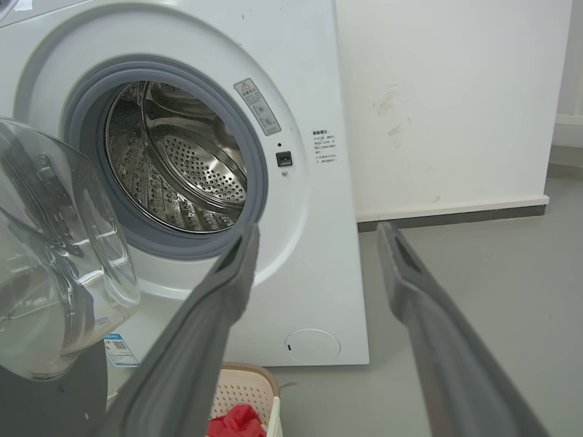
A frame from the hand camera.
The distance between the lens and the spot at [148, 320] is 65.1 centimetres.
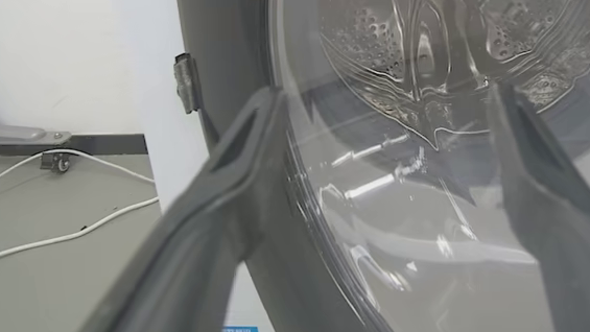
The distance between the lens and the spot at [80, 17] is 109.7 centimetres.
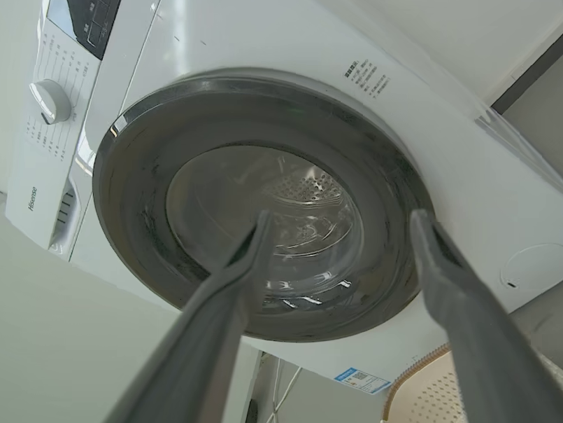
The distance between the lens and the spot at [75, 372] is 119.7 centimetres.
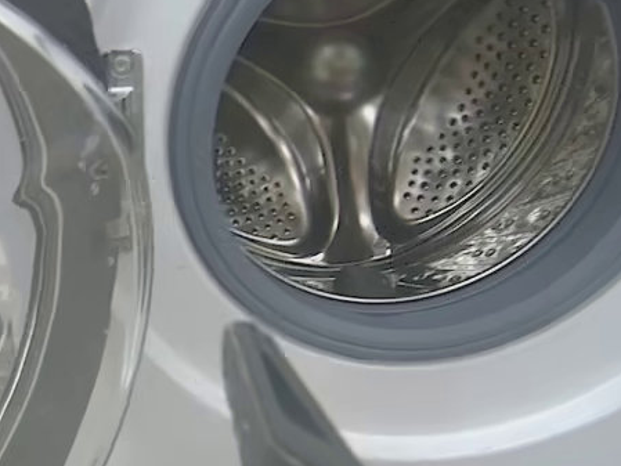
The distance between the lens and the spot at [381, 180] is 91.9 centimetres.
